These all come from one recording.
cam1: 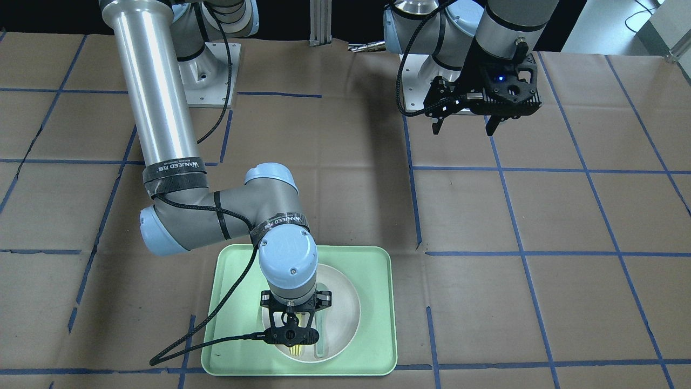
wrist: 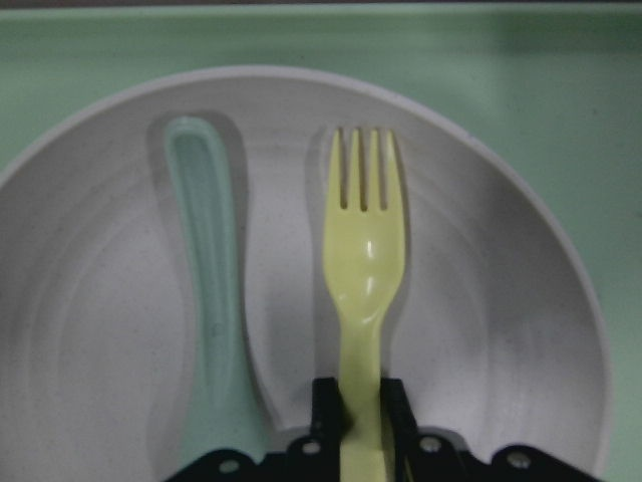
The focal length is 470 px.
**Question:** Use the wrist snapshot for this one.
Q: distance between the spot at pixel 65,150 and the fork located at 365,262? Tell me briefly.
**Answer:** roughly 3.6 inches

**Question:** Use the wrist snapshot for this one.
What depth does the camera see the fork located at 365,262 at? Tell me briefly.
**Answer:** I'd estimate 5.7 inches.

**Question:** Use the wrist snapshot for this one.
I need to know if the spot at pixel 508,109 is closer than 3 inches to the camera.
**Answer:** no

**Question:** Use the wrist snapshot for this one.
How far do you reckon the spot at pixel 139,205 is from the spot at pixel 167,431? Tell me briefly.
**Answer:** Straight line: 3.0 inches.

